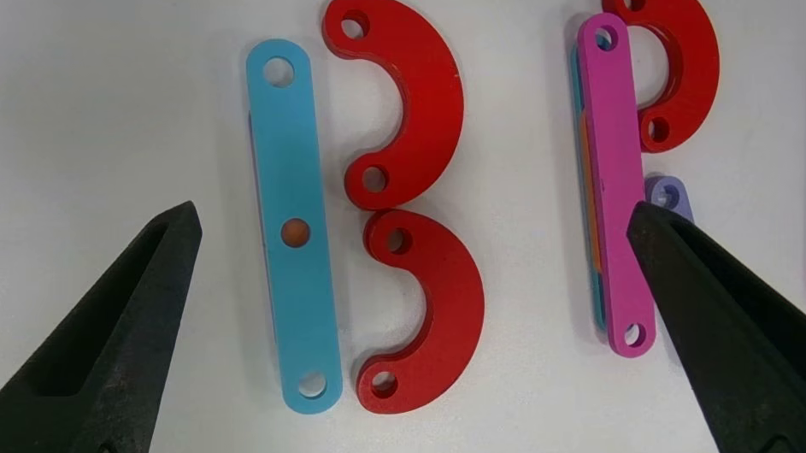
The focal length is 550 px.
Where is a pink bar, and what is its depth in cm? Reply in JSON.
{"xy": [603, 64], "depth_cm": 20.2}
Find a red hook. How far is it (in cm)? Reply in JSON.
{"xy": [398, 43], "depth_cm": 18.5}
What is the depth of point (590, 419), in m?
0.223
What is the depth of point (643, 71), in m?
0.220
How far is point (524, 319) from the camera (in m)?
0.213
